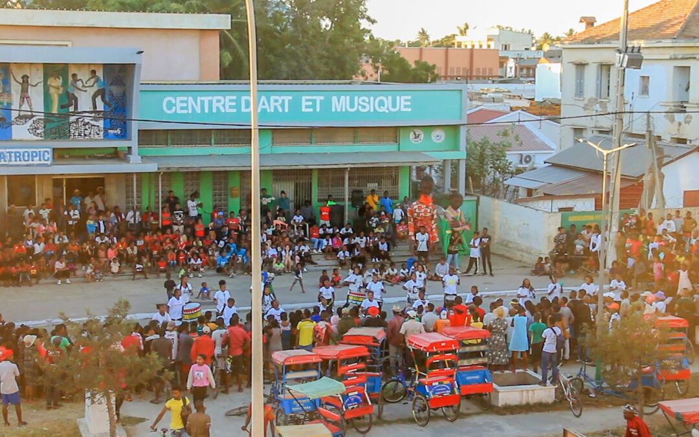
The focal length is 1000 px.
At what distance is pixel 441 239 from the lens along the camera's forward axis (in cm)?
2912

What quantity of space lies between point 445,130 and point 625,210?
6.02 m

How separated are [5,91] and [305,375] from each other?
1427 centimetres

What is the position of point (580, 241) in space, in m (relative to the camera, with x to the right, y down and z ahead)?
(6.45, 0.65, 27.72)

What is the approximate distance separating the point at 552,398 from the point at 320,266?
10703 millimetres

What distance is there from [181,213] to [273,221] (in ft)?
8.22

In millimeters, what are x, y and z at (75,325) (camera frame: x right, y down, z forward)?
(-3899, 1528, 14156)

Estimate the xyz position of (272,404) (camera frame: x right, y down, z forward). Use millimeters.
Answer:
(-1229, 2962, 15812)

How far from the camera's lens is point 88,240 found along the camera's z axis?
84.0 feet

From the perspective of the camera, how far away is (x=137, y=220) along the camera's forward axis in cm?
2703

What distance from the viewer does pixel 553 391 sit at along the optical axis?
17.7 meters

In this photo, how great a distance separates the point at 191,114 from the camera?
28.2m

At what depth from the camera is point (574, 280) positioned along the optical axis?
89.0ft

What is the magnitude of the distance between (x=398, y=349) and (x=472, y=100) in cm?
4827

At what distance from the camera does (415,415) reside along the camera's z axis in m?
16.5

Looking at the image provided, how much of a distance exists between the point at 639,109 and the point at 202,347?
29.6m

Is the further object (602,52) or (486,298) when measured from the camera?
(602,52)

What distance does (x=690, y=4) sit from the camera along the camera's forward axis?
42000 mm

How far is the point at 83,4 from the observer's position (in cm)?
4831

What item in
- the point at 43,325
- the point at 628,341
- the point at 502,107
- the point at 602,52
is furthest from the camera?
the point at 502,107

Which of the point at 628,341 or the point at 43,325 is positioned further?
the point at 43,325

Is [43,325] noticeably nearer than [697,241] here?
Yes

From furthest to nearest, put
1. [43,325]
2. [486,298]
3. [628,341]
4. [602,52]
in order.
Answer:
1. [602,52]
2. [486,298]
3. [43,325]
4. [628,341]
